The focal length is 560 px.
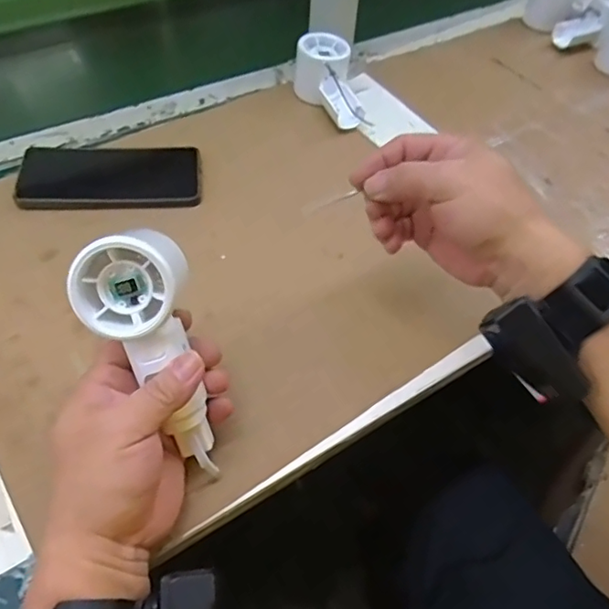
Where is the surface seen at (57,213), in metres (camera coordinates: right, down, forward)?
(-0.224, -0.083, 0.507)

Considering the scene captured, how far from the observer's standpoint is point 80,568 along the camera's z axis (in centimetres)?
28.2

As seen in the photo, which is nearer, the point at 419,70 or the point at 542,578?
the point at 542,578

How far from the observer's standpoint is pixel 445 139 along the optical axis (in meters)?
0.38

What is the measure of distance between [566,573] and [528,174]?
1.317ft

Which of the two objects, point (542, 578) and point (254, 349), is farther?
point (542, 578)

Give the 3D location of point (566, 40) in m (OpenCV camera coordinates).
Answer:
(0.348, -0.350, 0.741)

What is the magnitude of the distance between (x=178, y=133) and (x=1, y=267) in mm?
224

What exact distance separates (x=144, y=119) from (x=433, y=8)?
1289 mm

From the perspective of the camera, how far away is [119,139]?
1.897 ft

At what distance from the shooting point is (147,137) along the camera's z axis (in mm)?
575

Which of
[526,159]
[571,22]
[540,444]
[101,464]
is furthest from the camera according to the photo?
[540,444]

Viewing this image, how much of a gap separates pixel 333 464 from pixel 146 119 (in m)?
0.59

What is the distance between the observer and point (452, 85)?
0.66 m

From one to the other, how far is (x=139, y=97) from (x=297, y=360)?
33.39 inches

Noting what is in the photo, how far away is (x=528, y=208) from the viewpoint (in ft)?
1.15

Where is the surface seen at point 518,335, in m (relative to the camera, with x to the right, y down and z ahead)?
(0.129, 0.018, 0.337)

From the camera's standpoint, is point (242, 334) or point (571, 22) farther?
point (571, 22)

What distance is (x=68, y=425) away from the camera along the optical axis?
304 mm

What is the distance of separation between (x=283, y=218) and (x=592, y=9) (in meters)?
0.56

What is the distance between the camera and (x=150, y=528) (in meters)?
0.32

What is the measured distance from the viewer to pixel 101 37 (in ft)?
3.31

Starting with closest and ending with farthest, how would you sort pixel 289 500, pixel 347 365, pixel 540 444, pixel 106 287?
pixel 106 287 < pixel 347 365 < pixel 540 444 < pixel 289 500
